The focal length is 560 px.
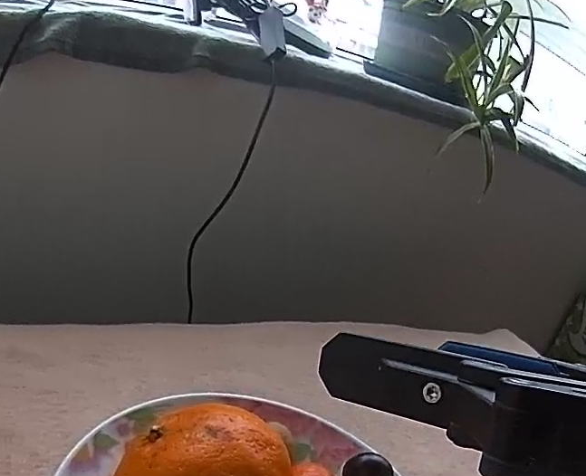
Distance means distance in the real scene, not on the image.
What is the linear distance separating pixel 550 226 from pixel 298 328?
1.655ft

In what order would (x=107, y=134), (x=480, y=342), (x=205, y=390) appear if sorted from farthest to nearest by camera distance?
(x=480, y=342)
(x=107, y=134)
(x=205, y=390)

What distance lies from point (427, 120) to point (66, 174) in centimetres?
36.9

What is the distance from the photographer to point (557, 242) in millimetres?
777

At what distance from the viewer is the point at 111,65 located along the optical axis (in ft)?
1.380

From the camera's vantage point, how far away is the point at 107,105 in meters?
0.428

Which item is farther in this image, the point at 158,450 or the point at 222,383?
the point at 222,383

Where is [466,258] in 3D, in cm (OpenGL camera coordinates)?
(22.4, -1.7, -69.7)

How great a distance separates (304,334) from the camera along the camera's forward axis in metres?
0.423

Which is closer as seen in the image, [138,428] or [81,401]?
[138,428]

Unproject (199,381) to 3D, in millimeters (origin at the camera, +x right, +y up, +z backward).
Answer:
(-57, -88, -331)

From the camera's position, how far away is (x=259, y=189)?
519 mm

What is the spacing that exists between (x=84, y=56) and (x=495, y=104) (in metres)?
0.360

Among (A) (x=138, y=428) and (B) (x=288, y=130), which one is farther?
(B) (x=288, y=130)

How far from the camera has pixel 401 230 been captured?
62.5cm

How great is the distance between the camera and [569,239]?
0.791 meters

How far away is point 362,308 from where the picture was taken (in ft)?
2.114

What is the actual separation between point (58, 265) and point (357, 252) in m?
0.311

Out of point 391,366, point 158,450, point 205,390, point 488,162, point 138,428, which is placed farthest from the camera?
point 488,162

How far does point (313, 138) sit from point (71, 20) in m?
0.241

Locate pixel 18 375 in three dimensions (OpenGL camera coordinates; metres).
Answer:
(-0.155, -0.074, -0.281)

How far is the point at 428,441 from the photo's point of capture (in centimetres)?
35.0

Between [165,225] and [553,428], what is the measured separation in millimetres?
432
